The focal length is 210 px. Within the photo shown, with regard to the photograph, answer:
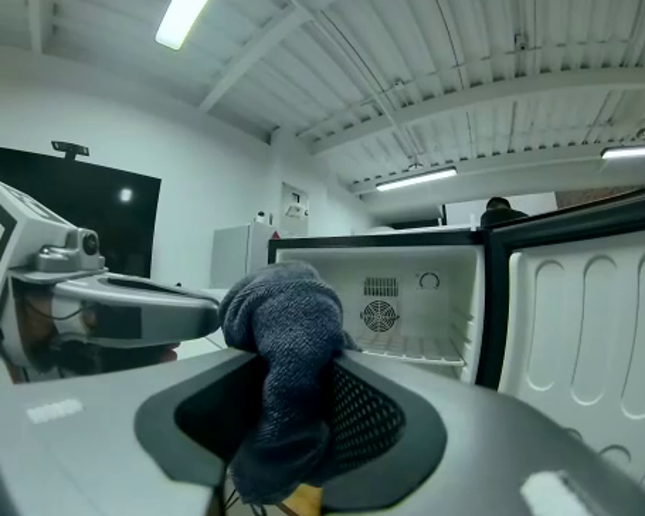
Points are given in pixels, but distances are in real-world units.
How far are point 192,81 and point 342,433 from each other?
8.508 feet

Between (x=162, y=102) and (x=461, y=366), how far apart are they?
2.571m

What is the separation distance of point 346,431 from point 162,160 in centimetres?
212.7

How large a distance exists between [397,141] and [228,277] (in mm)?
2729

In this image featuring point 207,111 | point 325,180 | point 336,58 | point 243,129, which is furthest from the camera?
point 325,180

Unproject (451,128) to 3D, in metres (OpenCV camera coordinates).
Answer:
(1.659, -1.581, 2.237)

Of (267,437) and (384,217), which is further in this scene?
(384,217)

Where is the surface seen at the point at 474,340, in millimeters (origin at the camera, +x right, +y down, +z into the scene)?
(240, 132, 297)

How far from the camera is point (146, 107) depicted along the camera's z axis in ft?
4.097

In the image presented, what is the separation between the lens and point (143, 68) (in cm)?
112.6

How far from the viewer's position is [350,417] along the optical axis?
7.7cm

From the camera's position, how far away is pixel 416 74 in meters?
1.521

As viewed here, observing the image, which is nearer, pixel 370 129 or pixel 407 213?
pixel 370 129

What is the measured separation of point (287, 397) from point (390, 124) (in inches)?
105.48

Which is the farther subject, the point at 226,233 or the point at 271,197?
the point at 271,197

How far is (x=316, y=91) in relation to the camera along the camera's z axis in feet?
5.994

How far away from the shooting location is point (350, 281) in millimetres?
593

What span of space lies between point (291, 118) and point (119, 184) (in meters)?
2.010

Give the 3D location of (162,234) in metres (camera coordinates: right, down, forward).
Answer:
(-1.300, -0.177, 1.452)

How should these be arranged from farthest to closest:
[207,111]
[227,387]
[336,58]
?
1. [207,111]
2. [336,58]
3. [227,387]

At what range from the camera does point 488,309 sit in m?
0.262

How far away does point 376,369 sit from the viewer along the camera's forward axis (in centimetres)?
7.9

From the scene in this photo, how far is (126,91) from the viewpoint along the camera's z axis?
1.078 meters
